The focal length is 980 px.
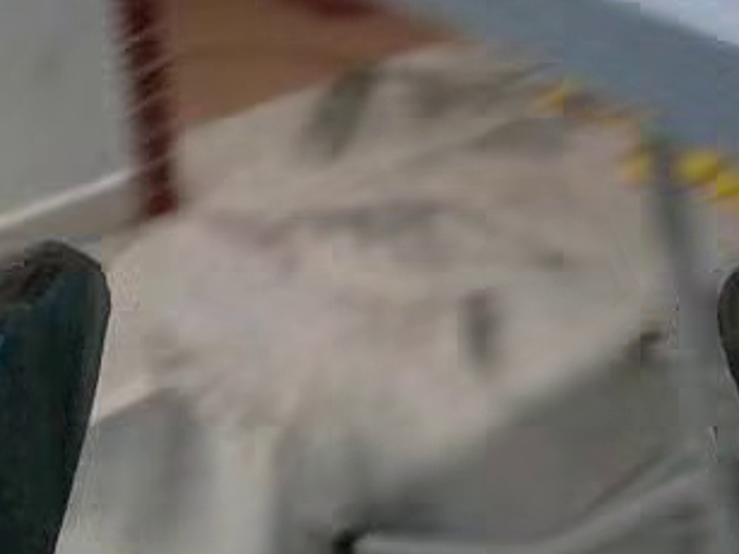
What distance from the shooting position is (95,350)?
0.332 ft

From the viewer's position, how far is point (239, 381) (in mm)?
1134

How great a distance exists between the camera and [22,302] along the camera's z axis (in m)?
0.078

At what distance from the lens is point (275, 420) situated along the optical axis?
42.84 inches

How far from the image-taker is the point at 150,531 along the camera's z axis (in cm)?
96.6

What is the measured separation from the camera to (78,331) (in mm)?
94

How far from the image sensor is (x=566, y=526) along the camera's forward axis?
99.2cm
